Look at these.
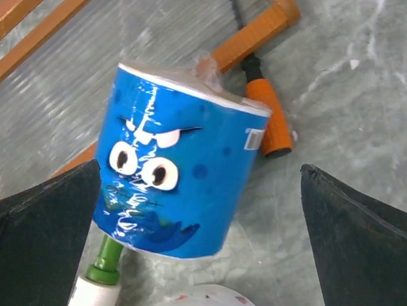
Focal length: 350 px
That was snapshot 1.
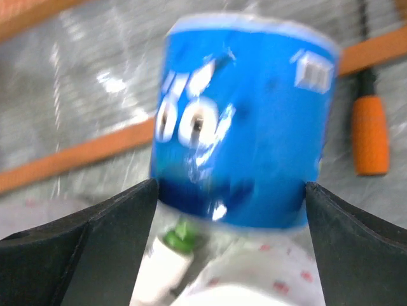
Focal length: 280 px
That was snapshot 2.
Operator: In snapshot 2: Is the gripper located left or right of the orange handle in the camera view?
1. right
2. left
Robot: 2. left
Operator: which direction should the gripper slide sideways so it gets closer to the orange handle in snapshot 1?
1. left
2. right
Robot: 2. right
